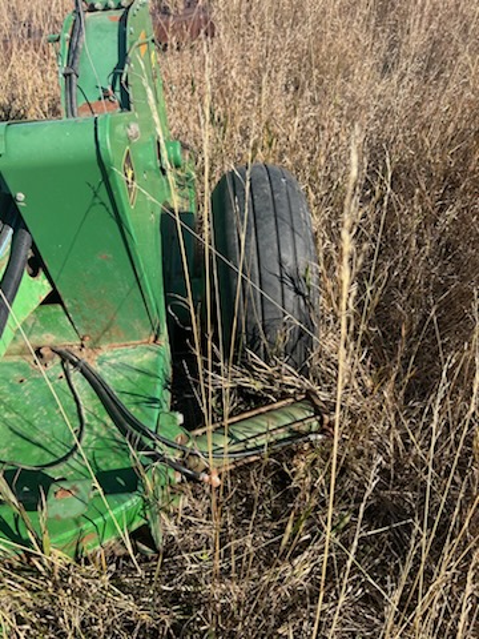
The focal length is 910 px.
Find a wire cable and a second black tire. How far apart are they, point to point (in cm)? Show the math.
Wire cable: at (143, 430), depth ≈ 269.9 cm
Second black tire: at (265, 265), depth ≈ 302.7 cm
Offset across the image ≈ 62.7 cm
Depth offset = 302.7 - 269.9 = 32.8 cm
Distance = √(offset across the image² + depth offset²) = √(62.7² + 32.8²) = 70.8 cm
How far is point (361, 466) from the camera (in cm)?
299.1
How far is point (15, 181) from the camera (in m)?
2.62
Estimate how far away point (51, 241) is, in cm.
276.2
